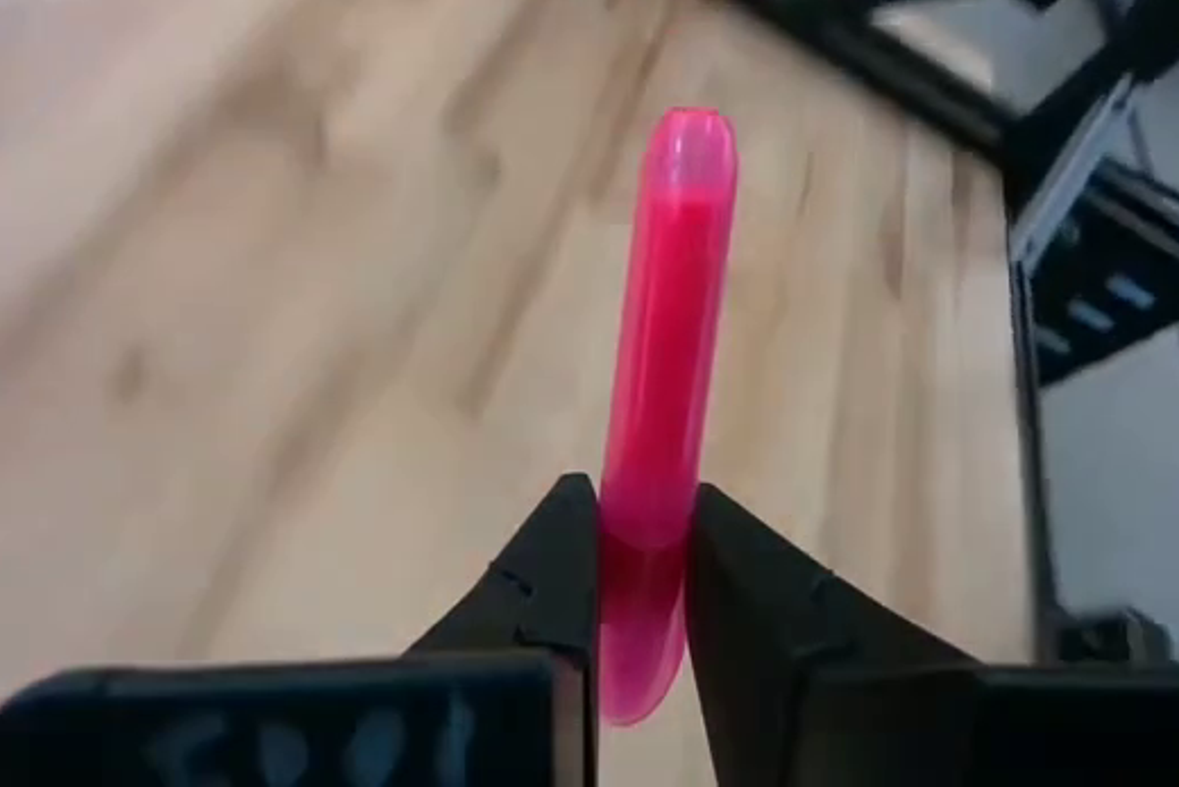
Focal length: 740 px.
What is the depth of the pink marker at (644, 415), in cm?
9.3
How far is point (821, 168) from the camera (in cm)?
51.4
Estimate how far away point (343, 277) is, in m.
0.329
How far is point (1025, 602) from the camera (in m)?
0.395
